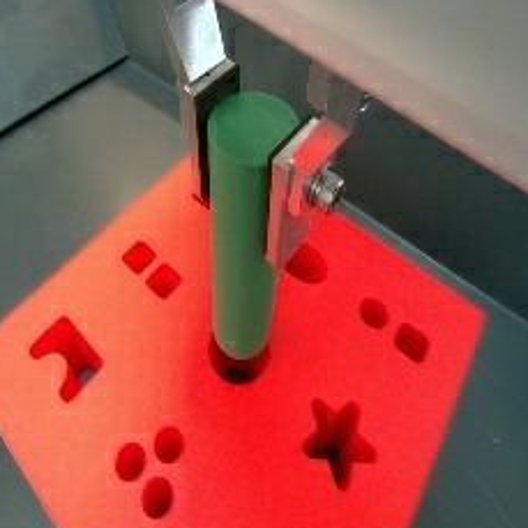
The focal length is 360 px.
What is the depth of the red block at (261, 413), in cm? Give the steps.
Real span: about 24.9 cm
Opposite edges: (2, 322), (428, 472)
Span in the image = sqrt((428 - 2)^2 + (472 - 322)^2) = 452 px
Distance = focal length * real span / span in the image = 360 * 24.9 / 452 = 19.8 cm
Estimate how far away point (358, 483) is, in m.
0.176
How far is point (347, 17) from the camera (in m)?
0.076
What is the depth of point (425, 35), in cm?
6.7
